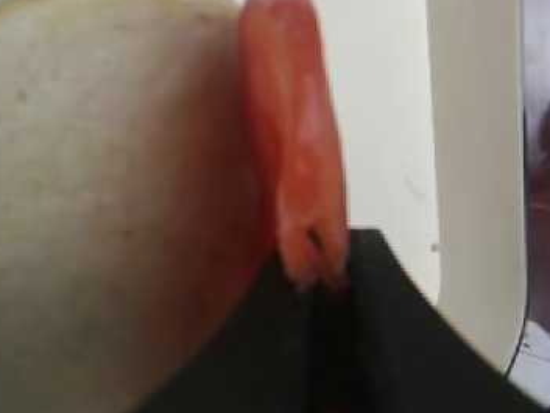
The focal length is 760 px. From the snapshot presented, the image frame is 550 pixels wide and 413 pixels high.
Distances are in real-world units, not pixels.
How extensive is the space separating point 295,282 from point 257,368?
20 millimetres

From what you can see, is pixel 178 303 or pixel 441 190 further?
pixel 441 190

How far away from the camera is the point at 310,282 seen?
3.92 inches

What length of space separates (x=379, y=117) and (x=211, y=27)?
0.072 m

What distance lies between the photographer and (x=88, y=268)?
13.1 centimetres

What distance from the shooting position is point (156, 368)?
0.146m

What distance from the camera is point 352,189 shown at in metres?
0.195

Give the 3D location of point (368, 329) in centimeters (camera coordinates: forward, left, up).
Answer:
(8.8, -1.1, -1.4)

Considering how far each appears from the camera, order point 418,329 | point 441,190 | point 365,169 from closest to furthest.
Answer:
1. point 418,329
2. point 365,169
3. point 441,190

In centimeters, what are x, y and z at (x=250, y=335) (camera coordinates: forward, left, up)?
(8.7, 0.3, -1.4)

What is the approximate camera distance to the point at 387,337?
0.280ft

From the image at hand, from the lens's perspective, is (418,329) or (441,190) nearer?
(418,329)

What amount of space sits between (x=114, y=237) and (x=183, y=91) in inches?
1.09

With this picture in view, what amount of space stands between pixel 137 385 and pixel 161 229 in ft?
0.092

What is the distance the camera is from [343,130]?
0.188 meters

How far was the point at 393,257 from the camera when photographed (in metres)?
0.106

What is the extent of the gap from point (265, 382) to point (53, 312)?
0.063m

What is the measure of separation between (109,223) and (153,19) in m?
0.035

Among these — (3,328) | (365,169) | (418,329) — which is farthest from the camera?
(365,169)

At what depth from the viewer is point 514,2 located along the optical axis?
188 millimetres

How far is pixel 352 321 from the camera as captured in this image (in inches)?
3.81

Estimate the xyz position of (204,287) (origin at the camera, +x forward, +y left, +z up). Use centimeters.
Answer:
(14.9, 1.3, -1.5)

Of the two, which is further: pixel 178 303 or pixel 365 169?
pixel 365 169
